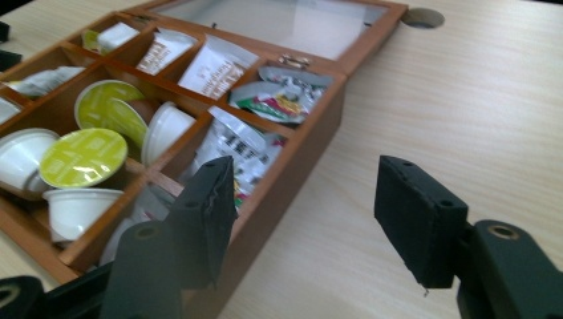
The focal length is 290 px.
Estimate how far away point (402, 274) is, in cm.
17.2
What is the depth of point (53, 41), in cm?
38.1
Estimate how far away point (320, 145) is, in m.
0.214
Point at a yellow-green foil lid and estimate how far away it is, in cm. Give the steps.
Pixel: (85, 157)
Edge pixels: (42, 161), (127, 155)
Apparent span = sqrt((127 - 42)^2 + (161 - 155)^2) = 85 px
True span ≈ 5.4 cm
Distance from the camera = focal length * true span / apparent span = 290 * 5.4 / 85 = 18.4 cm
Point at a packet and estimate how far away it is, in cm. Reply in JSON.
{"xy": [222, 63], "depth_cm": 23.7}
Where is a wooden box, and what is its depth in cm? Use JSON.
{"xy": [48, 110], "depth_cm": 22.2}
